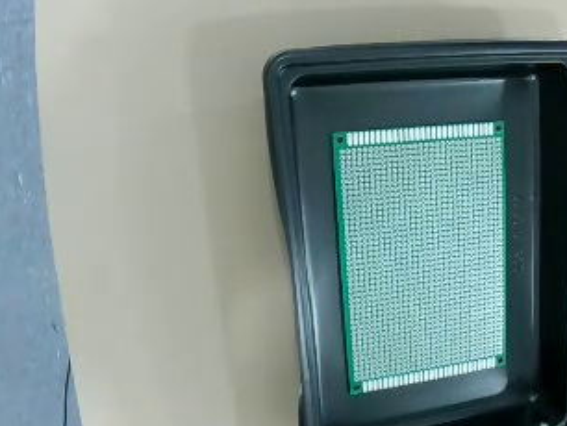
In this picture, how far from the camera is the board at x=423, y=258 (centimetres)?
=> Approximately 29.1 cm.
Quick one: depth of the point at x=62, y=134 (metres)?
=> Estimated at 0.258 m.
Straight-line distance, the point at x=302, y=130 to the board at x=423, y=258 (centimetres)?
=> Close to 7.9 cm.
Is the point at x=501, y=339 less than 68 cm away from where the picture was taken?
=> yes
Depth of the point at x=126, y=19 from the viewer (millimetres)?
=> Approximately 255 mm.
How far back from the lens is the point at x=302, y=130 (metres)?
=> The point at x=302, y=130 sits about 0.271 m away.
